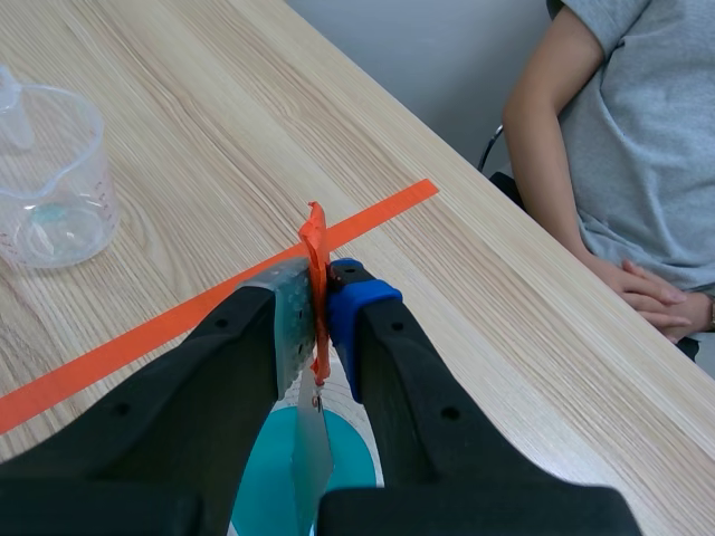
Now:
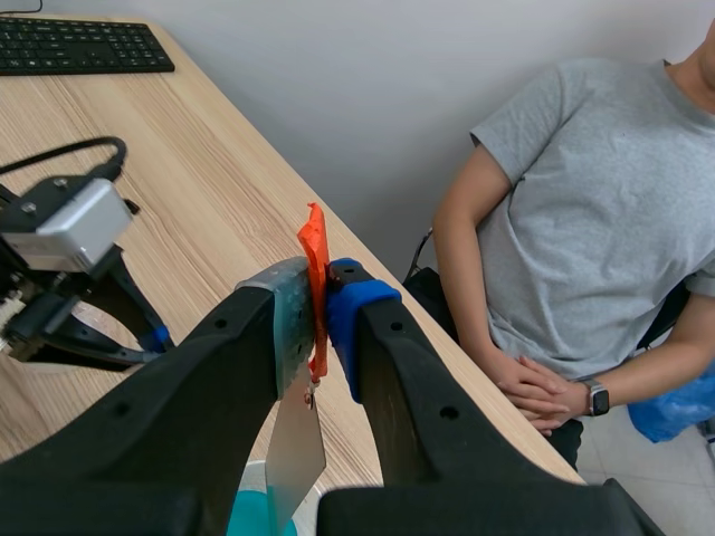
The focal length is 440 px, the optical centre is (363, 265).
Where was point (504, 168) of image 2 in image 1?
[596, 32]
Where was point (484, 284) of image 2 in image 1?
[571, 182]
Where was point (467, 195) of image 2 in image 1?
[547, 75]
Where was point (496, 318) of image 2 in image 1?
[588, 221]
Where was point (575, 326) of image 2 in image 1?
[694, 223]
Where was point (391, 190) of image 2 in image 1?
[448, 92]
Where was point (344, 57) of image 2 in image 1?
out of view
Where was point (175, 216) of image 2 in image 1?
[196, 96]
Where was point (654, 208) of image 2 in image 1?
out of view
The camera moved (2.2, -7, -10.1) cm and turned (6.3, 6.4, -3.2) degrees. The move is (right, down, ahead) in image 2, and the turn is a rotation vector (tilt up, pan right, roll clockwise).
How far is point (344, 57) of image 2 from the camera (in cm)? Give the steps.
In image 1: out of view, so can't triangulate
Estimated depth: about 81.7 cm
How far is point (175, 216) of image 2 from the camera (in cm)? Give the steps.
In image 1: (196, 96)
Lens distortion: small
Corrected for the turn = (196, 96) rotated by (-6.3, -6.4, 3.2) degrees = (153, 132)
Shift in y = 132 - 216 = -84 px
Pixels from centre = 132 - 265 = -133 px
Depth = (focal length * move down - pixels from centre * move ahead) / shift = (440 * (-7) - (-133) * (-10.1)) / (-84) = (-3080 - 1343.3) / (-84) = -4423.3 / (-84) = 52.7 cm
